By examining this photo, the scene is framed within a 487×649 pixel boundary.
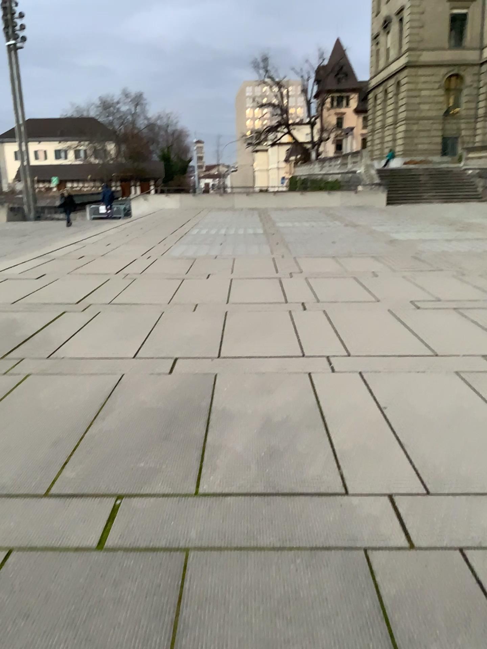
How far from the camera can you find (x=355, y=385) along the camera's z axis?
404cm

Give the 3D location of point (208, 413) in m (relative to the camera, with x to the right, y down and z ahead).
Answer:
(-0.23, 0.64, 3.57)

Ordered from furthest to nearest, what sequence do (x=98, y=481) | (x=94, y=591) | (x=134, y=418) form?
1. (x=134, y=418)
2. (x=98, y=481)
3. (x=94, y=591)

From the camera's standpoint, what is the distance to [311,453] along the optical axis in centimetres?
303

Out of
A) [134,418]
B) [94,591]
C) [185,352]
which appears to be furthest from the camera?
[185,352]

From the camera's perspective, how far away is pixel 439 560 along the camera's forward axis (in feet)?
7.15

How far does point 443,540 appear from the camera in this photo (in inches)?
90.4

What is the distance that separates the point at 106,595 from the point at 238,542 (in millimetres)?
576

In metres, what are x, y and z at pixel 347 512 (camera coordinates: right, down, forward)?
(0.49, 0.91, 2.50)

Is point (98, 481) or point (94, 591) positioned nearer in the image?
point (94, 591)

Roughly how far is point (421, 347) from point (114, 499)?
3.17 meters

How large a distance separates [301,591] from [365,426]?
1.48 m

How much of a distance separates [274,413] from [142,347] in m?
1.76

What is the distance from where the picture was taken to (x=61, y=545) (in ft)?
7.48

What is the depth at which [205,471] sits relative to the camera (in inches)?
113

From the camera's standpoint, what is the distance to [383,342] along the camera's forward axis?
4.96m

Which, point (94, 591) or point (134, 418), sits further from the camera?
point (134, 418)

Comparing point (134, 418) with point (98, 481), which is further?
point (134, 418)

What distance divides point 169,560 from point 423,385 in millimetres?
2506

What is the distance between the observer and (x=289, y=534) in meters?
2.35

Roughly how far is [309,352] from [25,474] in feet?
8.70

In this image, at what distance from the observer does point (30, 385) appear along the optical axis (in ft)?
13.3

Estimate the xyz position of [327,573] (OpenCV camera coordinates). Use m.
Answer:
(0.33, 1.01, 2.12)
